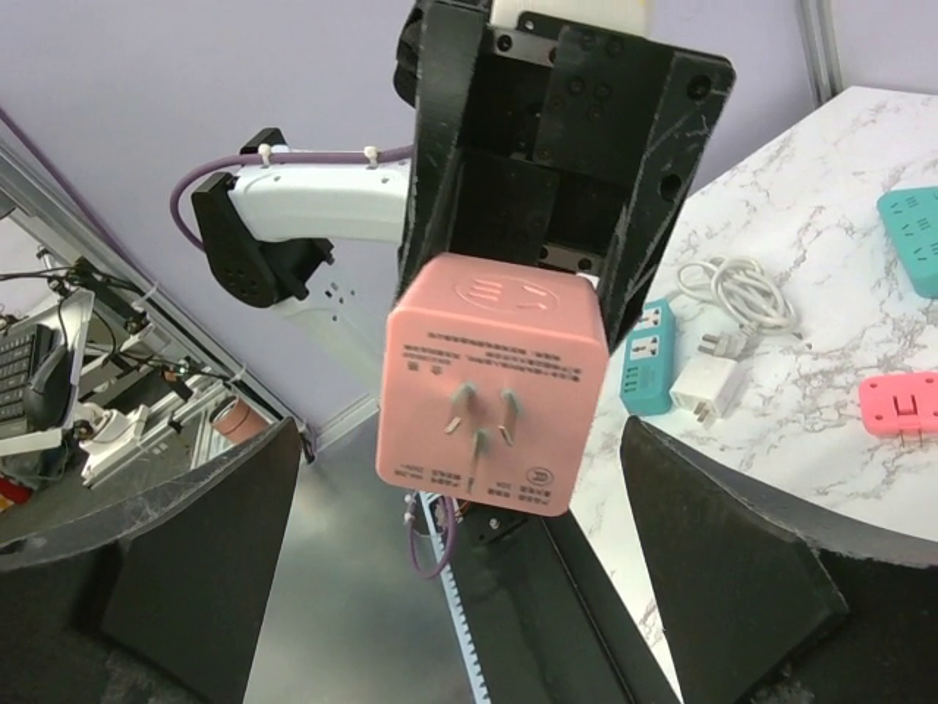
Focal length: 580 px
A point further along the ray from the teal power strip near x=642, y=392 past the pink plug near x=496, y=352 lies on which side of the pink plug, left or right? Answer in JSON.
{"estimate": "left"}
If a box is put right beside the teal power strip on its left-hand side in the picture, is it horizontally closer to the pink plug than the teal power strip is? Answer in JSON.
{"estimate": "yes"}
